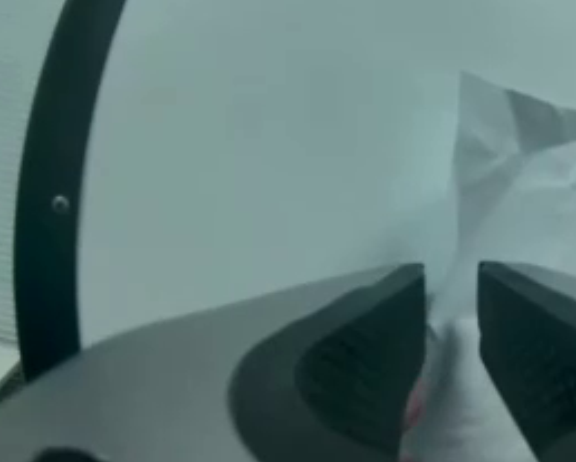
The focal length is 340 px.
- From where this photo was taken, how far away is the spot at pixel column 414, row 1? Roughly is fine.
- 10 centimeters
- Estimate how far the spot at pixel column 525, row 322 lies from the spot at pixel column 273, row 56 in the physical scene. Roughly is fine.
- 11 centimeters
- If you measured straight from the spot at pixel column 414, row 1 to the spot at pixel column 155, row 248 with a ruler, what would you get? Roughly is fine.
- 12 centimeters
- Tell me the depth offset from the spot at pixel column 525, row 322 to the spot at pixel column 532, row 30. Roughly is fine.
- 3 centimeters
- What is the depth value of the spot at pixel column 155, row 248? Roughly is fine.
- 10 centimeters
